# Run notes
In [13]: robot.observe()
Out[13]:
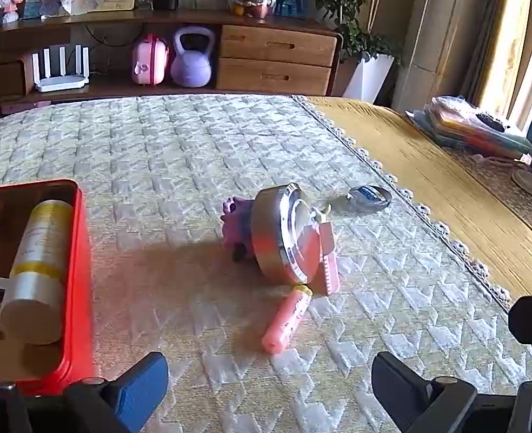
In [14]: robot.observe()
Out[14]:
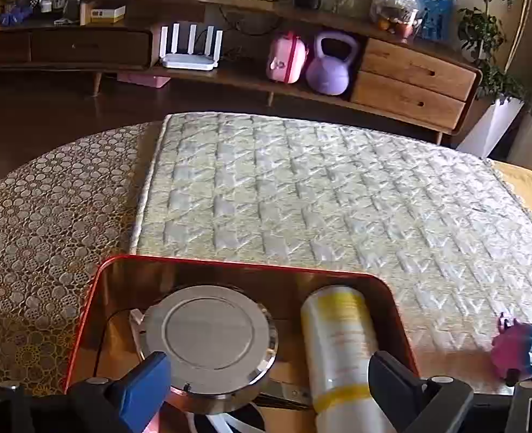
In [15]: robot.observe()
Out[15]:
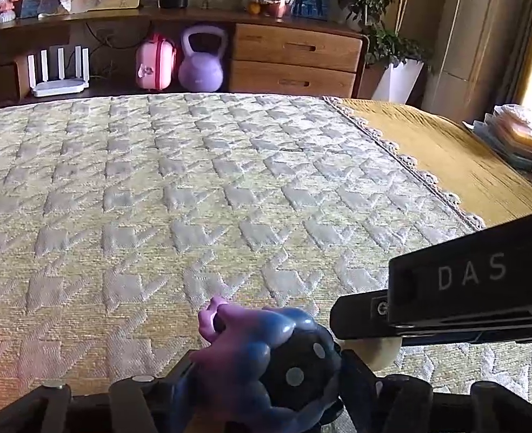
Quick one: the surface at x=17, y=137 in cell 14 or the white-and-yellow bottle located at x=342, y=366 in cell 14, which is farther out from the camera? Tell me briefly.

The surface at x=17, y=137 in cell 14 sits farther back.

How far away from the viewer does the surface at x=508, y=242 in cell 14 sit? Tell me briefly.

The surface at x=508, y=242 in cell 14 sits about 434 mm away.

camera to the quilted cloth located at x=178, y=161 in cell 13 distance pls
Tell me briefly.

Looks like 453 mm.

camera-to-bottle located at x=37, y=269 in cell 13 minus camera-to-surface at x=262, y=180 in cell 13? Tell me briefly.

Depth difference is -223 mm.

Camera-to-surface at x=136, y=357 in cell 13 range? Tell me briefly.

Roughly 237 mm.

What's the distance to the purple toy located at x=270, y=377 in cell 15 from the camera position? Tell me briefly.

114 mm or so.

